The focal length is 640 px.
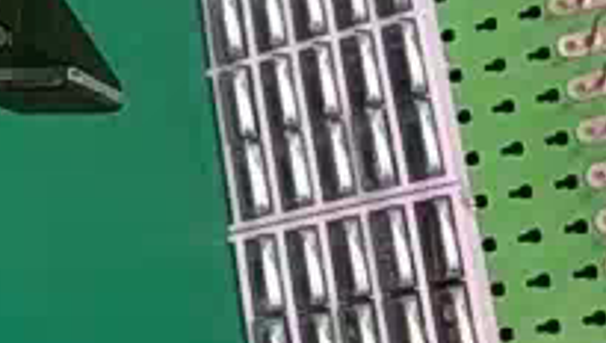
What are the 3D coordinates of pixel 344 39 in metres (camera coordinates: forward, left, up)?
(0.626, -0.042, 0.123)

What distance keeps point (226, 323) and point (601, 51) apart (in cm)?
48.8

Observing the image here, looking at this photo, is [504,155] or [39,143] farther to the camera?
[504,155]

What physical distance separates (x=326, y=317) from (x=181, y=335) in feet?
0.431

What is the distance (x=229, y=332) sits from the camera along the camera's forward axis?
580mm

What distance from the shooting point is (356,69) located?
61.6 cm

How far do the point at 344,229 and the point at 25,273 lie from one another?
0.280 metres

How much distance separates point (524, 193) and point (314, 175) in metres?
0.254

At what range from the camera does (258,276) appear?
1.991 ft

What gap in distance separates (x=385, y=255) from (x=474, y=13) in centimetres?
33.7

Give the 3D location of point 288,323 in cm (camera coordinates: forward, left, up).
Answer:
(58.4, 1.3, -14.1)

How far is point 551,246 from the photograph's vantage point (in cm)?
65.7

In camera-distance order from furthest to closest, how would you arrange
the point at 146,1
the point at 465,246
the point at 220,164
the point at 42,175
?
the point at 220,164 > the point at 146,1 > the point at 465,246 > the point at 42,175

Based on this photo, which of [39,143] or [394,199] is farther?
[394,199]

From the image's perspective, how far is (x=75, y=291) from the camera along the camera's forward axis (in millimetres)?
419

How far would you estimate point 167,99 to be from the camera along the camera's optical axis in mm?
589

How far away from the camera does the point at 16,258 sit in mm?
382

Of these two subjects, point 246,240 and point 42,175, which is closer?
point 42,175

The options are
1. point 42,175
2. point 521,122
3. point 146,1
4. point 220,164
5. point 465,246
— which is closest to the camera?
point 42,175

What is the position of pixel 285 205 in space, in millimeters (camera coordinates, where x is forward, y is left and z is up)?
(612, 15, -33)

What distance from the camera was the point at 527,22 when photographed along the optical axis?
714 millimetres

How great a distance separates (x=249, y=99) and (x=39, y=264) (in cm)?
29.5

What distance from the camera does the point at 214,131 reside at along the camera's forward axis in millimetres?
655
